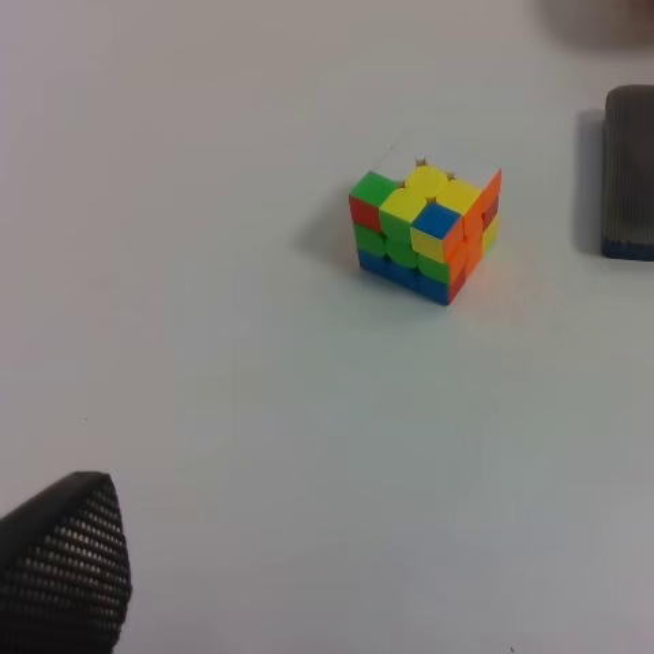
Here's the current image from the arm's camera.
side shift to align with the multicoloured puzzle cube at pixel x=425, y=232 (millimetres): left: 7
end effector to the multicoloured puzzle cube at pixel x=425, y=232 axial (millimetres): 205
